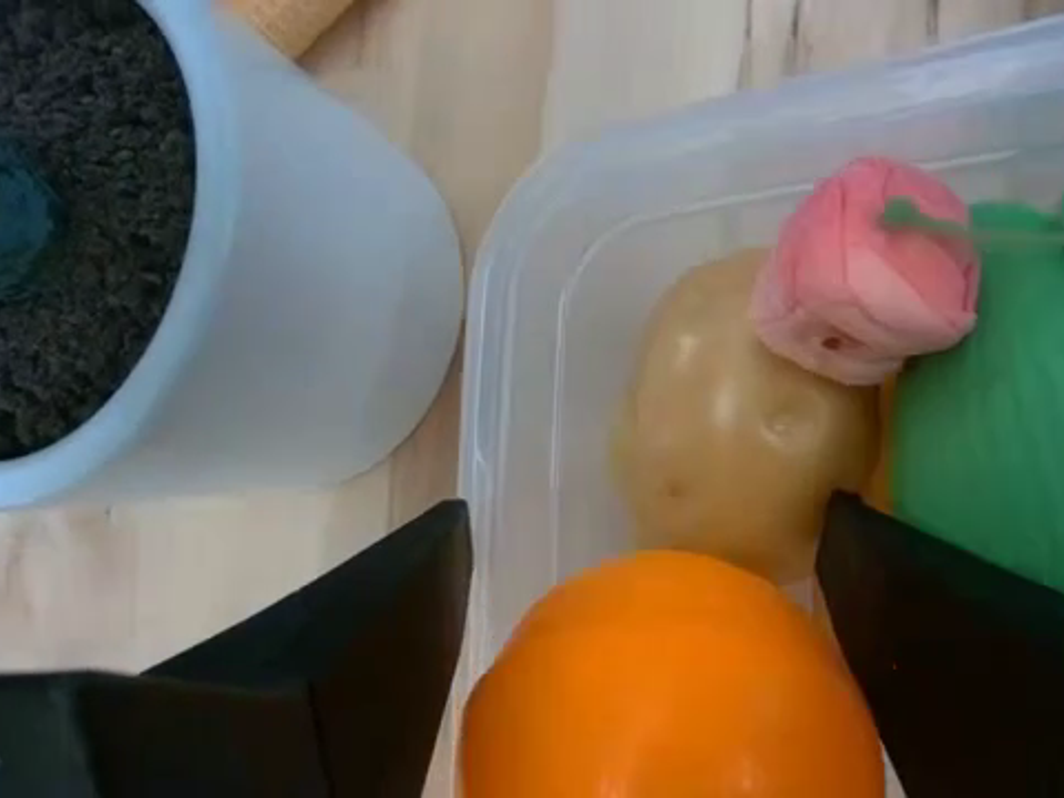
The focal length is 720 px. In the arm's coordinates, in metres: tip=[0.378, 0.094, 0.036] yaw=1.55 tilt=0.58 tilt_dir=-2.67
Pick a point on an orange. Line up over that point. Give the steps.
Orange: pixel (666, 674)
Where the gripper would land: (643, 531)
Offset right in the image: about 0.009 m
Offset up in the image: about -0.014 m
Image right, in the arm's axes = (cos(yaw), sin(yaw)) = (cos(1.55), sin(1.55)) = (0.021, 1.000)
Image up, in the arm's axes = (-sin(yaw), cos(yaw)) = (-1.000, 0.021)
Move = offset right * image right + offset up * image up = 0.009 * (0.021, 1.000) + (-0.014) * (-1.000, 0.021) = (0.014, 0.009) m
Goal = tip + move = (0.378, 0.094) + (0.014, 0.009) = (0.392, 0.103) m
Length of the move = sqrt(0.014^2 + 0.009^2) = 0.017 m
Lined up before the move (within 0.02 m)? 0.017 < 0.02, so yes
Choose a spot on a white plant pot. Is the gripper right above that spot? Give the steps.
White plant pot: pixel (191, 291)
Where the gripper would land: (643, 531)
Offset right in the image: about -0.055 m
Offset up in the image: about 0.033 m
Image right, in the arm's axes = (cos(yaw), sin(yaw)) = (cos(1.55), sin(1.55)) = (0.021, 1.000)
Image up, in the arm's axes = (-sin(yaw), cos(yaw)) = (-1.000, 0.021)
Move = offset right * image right + offset up * image up = -0.055 * (0.021, 1.000) + 0.033 * (-1.000, 0.021) = (-0.034, -0.054) m
Goal = tip + move = (0.378, 0.094) + (-0.034, -0.054) = (0.344, 0.040) m
Length of the move = sqrt((-0.034)^2 + (-0.054)^2) = 0.064 m
Lined up (within 0.02 m)? 0.064 >= 0.02, so no
